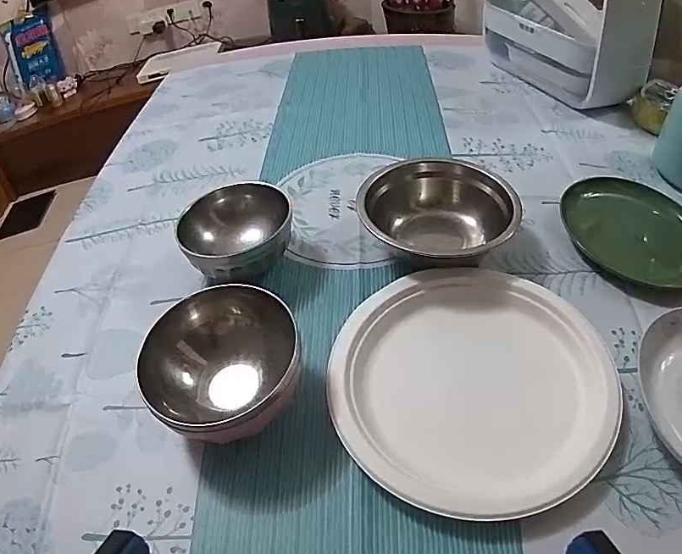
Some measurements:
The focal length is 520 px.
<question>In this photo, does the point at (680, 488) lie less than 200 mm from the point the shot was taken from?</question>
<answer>No</answer>
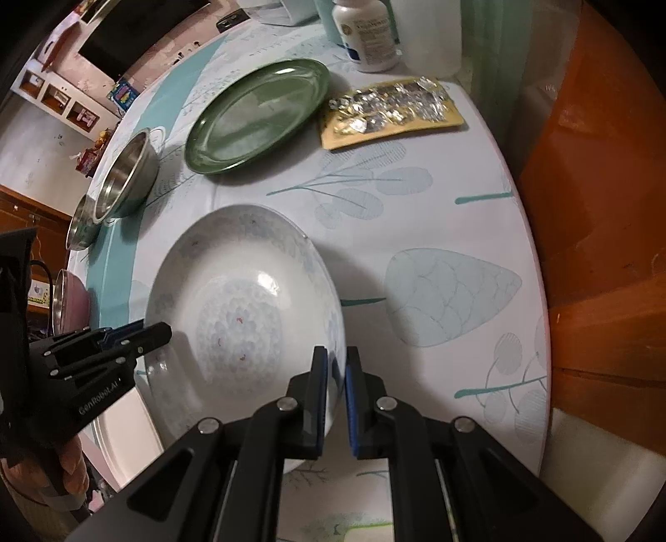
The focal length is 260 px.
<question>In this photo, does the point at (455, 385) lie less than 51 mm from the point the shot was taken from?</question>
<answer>No</answer>
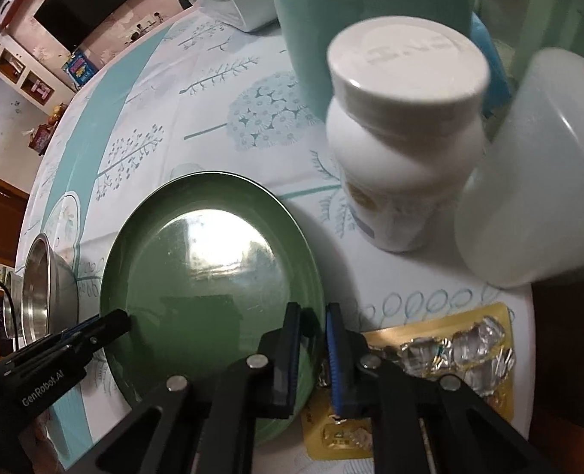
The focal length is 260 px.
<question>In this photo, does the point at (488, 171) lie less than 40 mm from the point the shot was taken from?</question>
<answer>No</answer>
